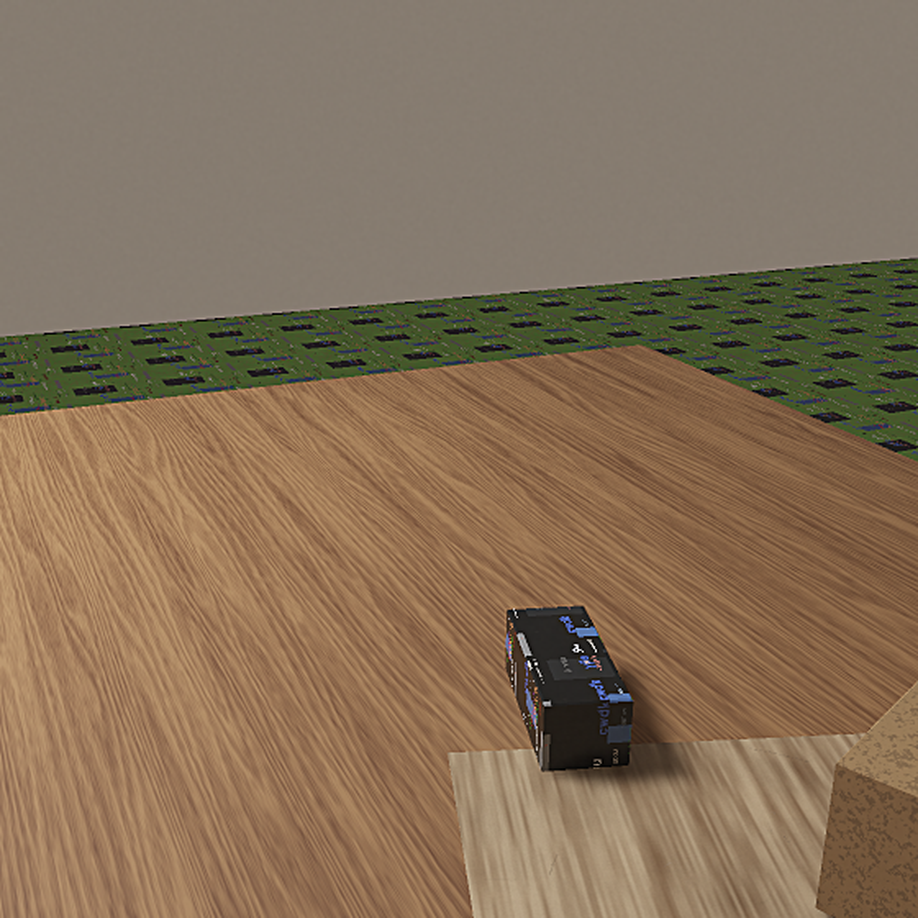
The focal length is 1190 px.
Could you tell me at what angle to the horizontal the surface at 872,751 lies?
0 deg

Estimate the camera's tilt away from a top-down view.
70 deg

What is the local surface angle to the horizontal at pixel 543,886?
0 deg

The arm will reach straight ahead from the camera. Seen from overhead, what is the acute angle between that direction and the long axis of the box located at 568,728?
8 deg

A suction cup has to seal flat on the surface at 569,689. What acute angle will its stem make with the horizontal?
90 deg

